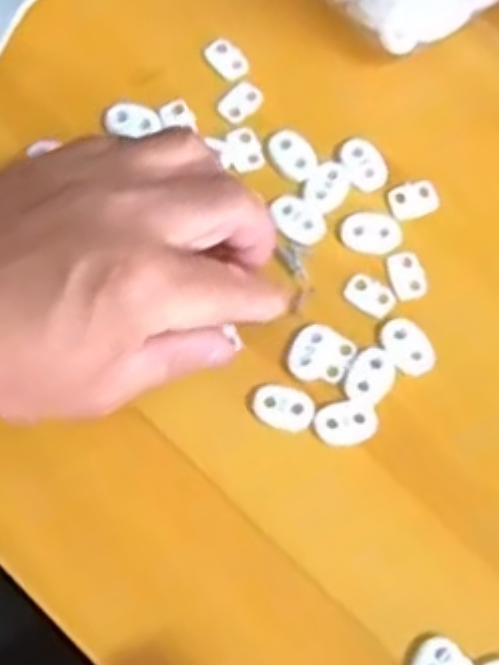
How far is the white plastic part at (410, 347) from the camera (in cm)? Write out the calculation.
Edge pixels: (388, 320), (426, 374)
Actual size ≈ 2.5 cm
Size in the image = √((426 − 388)² + (374 − 320)²) = 66 px
Focal length ≈ 1130 px
Depth = focal length × actual size / size in the image = 1130 × 2.5 / 66 = 42.8 cm
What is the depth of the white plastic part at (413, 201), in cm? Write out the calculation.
Edge pixels: (389, 209), (437, 192)
Actual size ≈ 2.0 cm
Size in the image = √((437 − 389)² + (209 − 192)²) = 51 px
Depth = focal length × actual size / size in the image = 1130 × 2.0 / 51 = 44.3 cm
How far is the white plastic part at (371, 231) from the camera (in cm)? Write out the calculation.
Edge pixels: (338, 234), (403, 235)
Actual size ≈ 2.5 cm
Size in the image = √((403 − 338)² + (235 − 234)²) = 65 px
Depth = focal length × actual size / size in the image = 1130 × 2.5 / 65 = 43.5 cm
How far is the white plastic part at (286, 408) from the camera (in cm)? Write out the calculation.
Edge pixels: (249, 408), (316, 409)
Actual size ≈ 2.4 cm
Size in the image = √((316 − 249)² + (409 − 408)²) = 67 px
Depth = focal length × actual size / size in the image = 1130 × 2.4 / 67 = 40.5 cm
